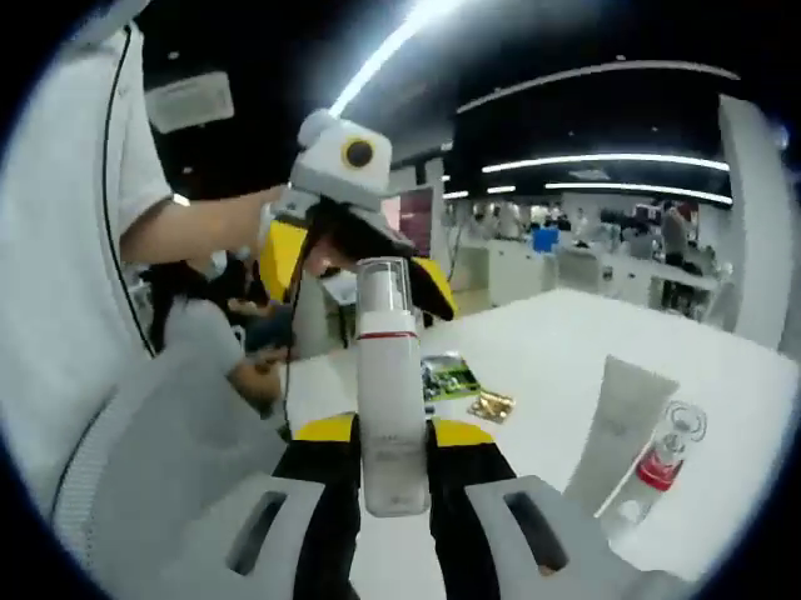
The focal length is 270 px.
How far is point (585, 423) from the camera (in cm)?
29.2
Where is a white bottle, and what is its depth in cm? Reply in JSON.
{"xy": [391, 400], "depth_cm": 9.8}
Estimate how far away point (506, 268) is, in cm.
279.1
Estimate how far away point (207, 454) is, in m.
0.163
